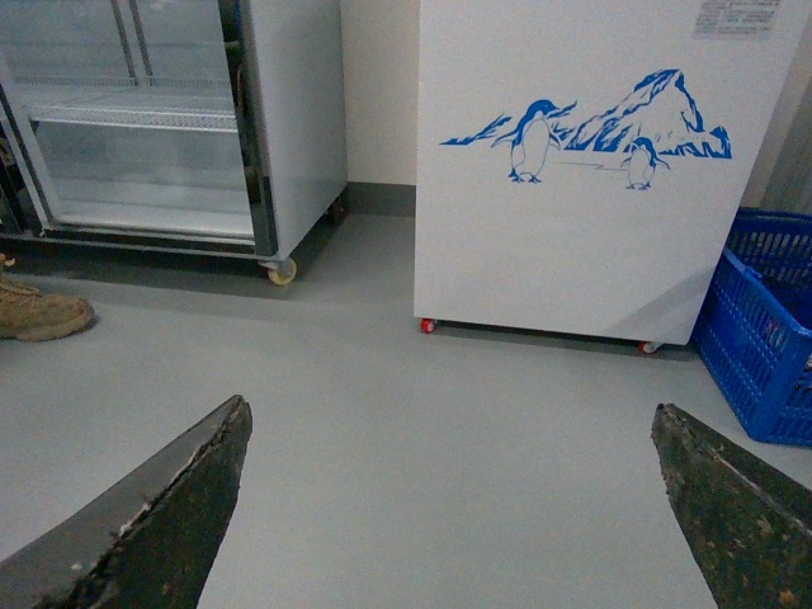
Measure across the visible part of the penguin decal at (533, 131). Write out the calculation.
Real span ~ 12.0 cm
Edges: (508, 175), (552, 102)
Span in the image = sqrt((552 - 508)**2 + (175 - 102)**2) = 85 px
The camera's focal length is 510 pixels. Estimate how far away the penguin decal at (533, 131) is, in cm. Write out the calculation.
Distance from the camera = focal length * real span / span in the image = 510 * 12.0 / 85 = 72.0 cm
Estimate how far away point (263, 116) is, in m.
0.884
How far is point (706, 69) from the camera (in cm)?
67.4
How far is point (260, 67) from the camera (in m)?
0.851
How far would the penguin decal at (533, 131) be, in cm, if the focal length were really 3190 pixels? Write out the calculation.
Distance from the camera = focal length * real span / span in the image = 3190 * 12.0 / 85 = 450.4 cm
